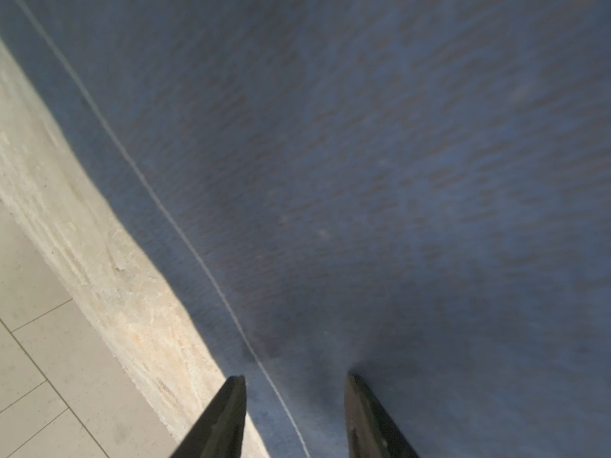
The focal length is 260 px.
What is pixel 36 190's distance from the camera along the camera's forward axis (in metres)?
0.161

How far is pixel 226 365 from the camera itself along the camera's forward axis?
5.26 inches

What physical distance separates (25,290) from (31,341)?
0.050 m

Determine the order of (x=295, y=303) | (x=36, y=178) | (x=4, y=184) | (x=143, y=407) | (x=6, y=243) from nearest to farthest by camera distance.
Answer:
(x=295, y=303) < (x=36, y=178) < (x=4, y=184) < (x=6, y=243) < (x=143, y=407)

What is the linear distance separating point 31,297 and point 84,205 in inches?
9.04

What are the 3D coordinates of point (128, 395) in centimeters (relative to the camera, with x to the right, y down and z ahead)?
(-21.5, 18.9, 30.2)

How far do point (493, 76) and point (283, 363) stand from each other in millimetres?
108

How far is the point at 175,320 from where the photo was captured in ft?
0.467

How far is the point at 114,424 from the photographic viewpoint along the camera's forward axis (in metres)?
0.287

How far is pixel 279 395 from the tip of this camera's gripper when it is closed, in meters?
0.035

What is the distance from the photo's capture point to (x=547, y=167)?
0.045m

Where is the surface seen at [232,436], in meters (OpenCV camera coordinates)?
(-0.024, 0.064, 0.083)

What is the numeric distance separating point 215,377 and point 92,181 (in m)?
0.118

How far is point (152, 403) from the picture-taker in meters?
0.244

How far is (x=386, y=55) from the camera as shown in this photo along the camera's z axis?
0.048 meters

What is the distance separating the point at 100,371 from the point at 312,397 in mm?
316

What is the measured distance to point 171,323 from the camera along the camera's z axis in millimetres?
147

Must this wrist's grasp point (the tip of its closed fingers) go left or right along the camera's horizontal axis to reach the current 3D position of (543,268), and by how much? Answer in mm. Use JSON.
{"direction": "right", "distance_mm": 49}

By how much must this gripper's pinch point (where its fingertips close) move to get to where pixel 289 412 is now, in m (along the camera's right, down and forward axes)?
(-0.005, 0.031, 0.028)

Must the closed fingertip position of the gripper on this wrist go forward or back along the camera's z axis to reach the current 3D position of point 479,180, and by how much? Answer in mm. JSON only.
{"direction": "back", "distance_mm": 45}

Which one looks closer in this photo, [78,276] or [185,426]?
[78,276]

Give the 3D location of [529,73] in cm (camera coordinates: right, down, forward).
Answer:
(3.5, -2.3, 4.2)

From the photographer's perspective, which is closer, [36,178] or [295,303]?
[295,303]

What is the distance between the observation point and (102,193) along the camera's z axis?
123mm

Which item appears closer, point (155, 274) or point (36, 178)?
point (155, 274)

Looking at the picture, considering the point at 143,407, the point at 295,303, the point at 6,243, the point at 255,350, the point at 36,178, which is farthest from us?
the point at 143,407

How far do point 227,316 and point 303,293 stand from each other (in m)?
0.048
